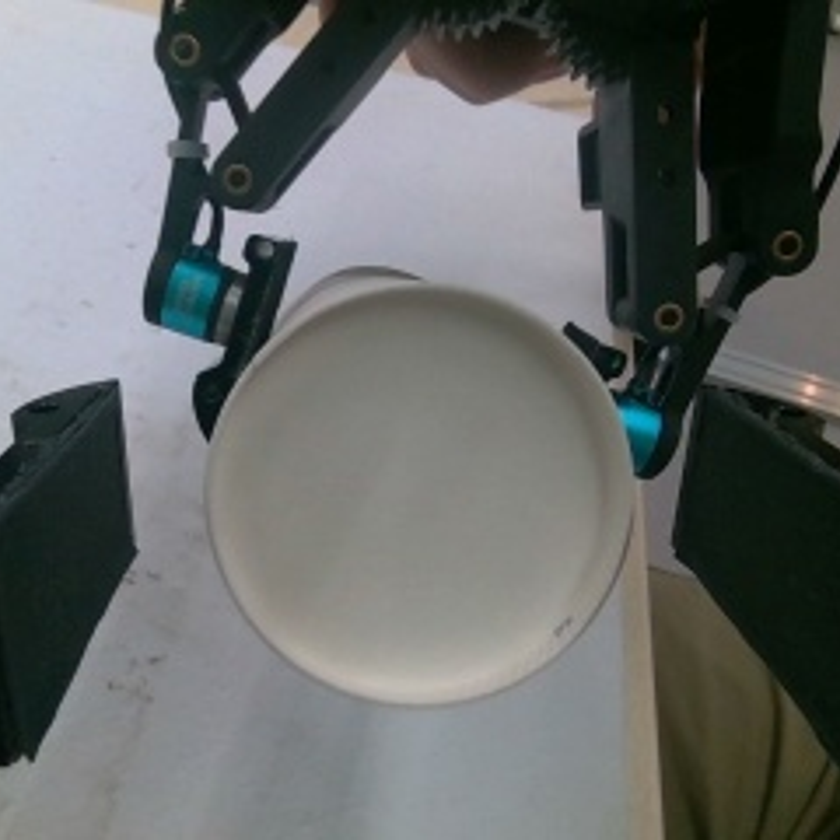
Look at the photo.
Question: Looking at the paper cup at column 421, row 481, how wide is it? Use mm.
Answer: 55 millimeters

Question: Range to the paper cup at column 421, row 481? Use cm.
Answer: 9.8 centimeters

